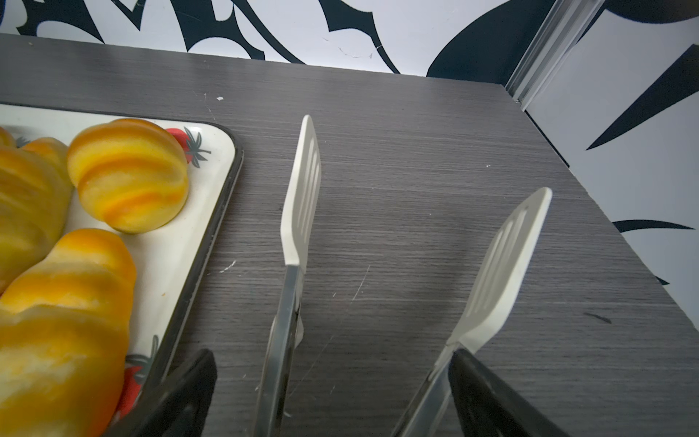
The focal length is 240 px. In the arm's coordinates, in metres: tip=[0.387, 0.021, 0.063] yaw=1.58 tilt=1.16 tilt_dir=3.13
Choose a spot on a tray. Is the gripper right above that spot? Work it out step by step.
Tray: at (171, 251)
Where the gripper would land: (326, 383)
Offset right in the picture: about -0.107 m
Offset up in the picture: about 0.072 m
Picture right, in the arm's axes = (cos(yaw), sin(yaw)) = (cos(1.58), sin(1.58)) = (-0.009, 1.000)
Picture up, in the arm's axes = (-sin(yaw), cos(yaw)) = (-1.000, -0.009)
Move = offset right * picture right + offset up * picture up = -0.107 * (-0.009, 1.000) + 0.072 * (-1.000, -0.009) = (-0.071, -0.108) m
Goal = tip + move = (0.387, 0.021) + (-0.071, -0.108) = (0.316, -0.087) m
Distance to move = sqrt((-0.071)^2 + (-0.108)^2) = 0.129 m
Lined up (within 0.02 m)? 0.129 >= 0.02, so no
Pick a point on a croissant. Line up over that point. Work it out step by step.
Croissant: at (127, 161)
Where the gripper would land: (326, 383)
Offset right in the picture: about -0.131 m
Offset up in the picture: about 0.108 m
Picture right, in the arm's axes = (cos(yaw), sin(yaw)) = (cos(1.58), sin(1.58)) = (-0.009, 1.000)
Picture up, in the arm's axes = (-sin(yaw), cos(yaw)) = (-1.000, -0.009)
Move = offset right * picture right + offset up * picture up = -0.131 * (-0.009, 1.000) + 0.108 * (-1.000, -0.009) = (-0.107, -0.132) m
Goal = tip + move = (0.387, 0.021) + (-0.107, -0.132) = (0.280, -0.111) m
Distance to move = sqrt((-0.107)^2 + (-0.132)^2) = 0.170 m
Lined up before the move (within 0.02 m)? 0.170 >= 0.02, so no
